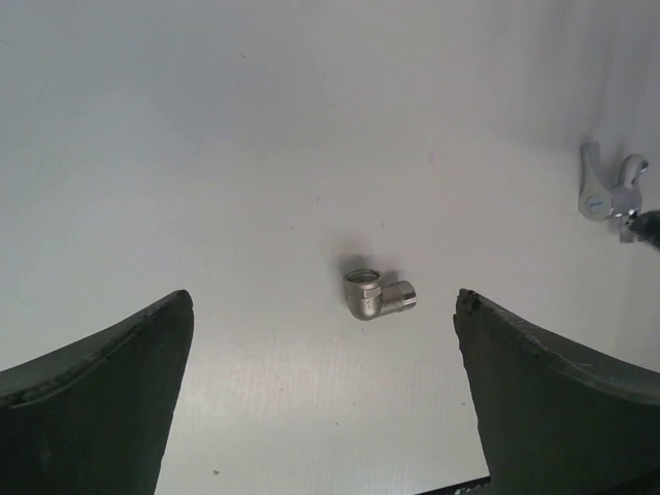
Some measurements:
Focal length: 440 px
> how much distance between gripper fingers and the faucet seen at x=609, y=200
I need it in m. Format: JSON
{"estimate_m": 0.333}
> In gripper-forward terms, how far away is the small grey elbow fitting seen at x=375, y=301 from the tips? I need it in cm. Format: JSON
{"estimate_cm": 7.2}
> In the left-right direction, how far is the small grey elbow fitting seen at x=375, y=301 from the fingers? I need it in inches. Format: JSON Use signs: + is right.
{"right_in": 1.3}
